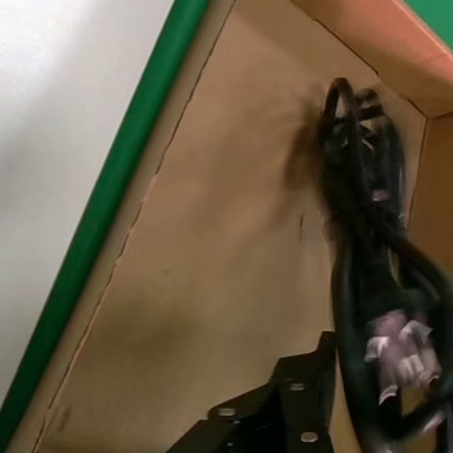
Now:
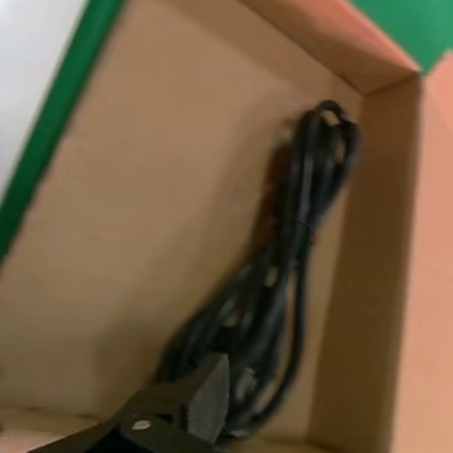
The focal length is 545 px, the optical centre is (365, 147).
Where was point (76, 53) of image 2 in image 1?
[154, 74]
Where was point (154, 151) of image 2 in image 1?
[224, 178]
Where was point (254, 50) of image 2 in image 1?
[325, 71]
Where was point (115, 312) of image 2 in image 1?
[180, 349]
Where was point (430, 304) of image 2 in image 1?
out of view
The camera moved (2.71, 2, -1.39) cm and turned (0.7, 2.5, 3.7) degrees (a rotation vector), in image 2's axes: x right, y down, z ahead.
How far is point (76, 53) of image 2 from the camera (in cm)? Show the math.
Match in image 1: (154, 74)
Lens distortion: small
Corrected for the turn = (154, 74) rotated by (-0.7, -2.5, -3.7) degrees = (122, 94)
Parallax in x = 122 - 76 = 46 px
Pixels from centre = 122 - 365 = -243 px
Depth = (focal length * move right - pixels from centre * move ahead) / parallax = (545 * 2.71 - (-243) * (-1.39)) / 46 = (1476.95 - 337.77) / 46 = 1139.18 / 46 = 24.8 cm
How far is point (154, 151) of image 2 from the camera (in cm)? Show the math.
Match in image 1: (224, 178)
Lens distortion: small
Corrected for the turn = (224, 178) rotated by (-0.7, -2.5, -3.7) degrees = (201, 195)
Parallax in x = 201 - 154 = 47 px
Pixels from centre = 201 - 365 = -164 px
Depth = (focal length * move right - pixels from centre * move ahead) / parallax = (545 * 2.71 - (-164) * (-1.39)) / 47 = (1476.95 - 227.96) / 47 = 1248.99 / 47 = 26.6 cm
